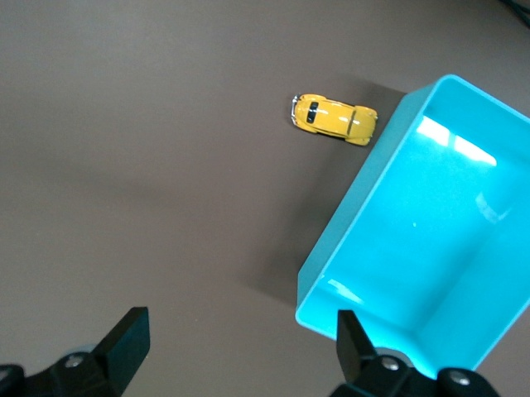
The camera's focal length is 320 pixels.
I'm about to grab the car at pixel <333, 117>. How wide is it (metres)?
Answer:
Roughly 0.043 m
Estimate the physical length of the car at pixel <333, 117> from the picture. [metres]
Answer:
Roughly 0.108 m
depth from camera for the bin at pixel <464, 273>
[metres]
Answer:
Roughly 0.475 m
